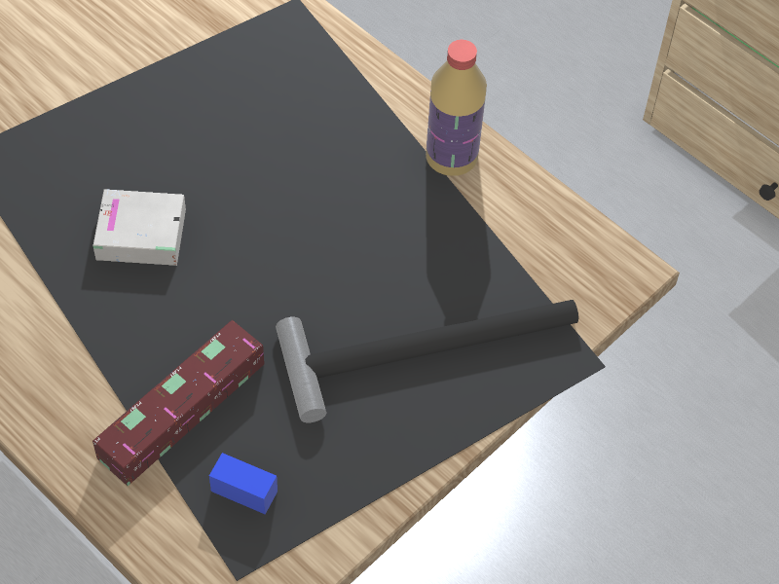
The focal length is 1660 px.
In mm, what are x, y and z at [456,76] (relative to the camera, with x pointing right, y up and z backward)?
(69, 222, -1712)

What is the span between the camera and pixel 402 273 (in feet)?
5.765

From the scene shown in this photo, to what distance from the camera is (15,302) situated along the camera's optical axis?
1.726 metres

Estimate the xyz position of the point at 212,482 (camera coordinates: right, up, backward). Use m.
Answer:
(-0.169, -0.182, -1.592)

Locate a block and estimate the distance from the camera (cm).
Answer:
[243, 483], 158.1 cm

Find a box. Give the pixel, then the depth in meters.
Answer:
(139,227), 1.745 meters

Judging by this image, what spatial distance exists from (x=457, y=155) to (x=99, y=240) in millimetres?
393

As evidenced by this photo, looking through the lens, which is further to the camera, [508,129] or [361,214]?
[508,129]

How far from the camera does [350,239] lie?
1779 millimetres

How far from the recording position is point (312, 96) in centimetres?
188.6

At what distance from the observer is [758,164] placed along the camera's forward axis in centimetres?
269.2

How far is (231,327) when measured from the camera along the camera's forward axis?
166.8cm

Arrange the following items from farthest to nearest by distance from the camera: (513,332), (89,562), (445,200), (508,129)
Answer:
(508,129) > (89,562) > (445,200) > (513,332)

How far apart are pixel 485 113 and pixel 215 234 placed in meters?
1.166

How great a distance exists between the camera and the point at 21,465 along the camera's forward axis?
1628 millimetres

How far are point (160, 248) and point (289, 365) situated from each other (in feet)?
0.635

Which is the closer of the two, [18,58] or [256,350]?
[256,350]

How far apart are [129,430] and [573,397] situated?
1.097 m

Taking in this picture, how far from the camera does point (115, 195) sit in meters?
1.767
